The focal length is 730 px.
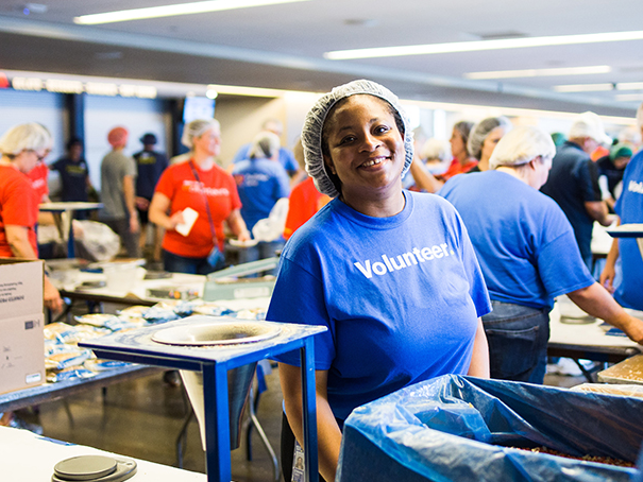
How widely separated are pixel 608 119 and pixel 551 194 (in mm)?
19196

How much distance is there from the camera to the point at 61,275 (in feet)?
15.4

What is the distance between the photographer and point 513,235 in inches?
104

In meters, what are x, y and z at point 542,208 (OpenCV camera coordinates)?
(0.82, -0.12, 2.66)

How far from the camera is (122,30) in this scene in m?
8.33

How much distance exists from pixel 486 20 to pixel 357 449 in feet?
23.6

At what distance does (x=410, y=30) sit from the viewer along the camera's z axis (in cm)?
808

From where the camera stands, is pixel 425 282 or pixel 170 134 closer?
pixel 425 282

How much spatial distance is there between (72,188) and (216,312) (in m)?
8.07

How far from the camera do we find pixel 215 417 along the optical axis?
1007 millimetres

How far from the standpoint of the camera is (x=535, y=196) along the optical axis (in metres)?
2.69

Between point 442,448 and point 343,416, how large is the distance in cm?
65

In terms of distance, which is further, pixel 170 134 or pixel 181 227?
pixel 170 134

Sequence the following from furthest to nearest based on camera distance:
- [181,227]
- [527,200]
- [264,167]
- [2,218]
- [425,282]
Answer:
1. [264,167]
2. [181,227]
3. [2,218]
4. [527,200]
5. [425,282]

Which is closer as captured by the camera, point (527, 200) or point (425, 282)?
point (425, 282)

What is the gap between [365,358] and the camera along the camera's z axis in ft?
4.85

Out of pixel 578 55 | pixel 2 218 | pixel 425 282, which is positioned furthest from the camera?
pixel 578 55

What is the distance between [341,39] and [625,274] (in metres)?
6.18

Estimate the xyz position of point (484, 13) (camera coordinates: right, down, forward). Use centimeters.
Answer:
(160, -224, 712)

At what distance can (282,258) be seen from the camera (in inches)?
60.3

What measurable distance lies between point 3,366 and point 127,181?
722 cm

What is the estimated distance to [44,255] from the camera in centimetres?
911

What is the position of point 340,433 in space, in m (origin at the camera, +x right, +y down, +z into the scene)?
(0.04, 0.39, 1.49)
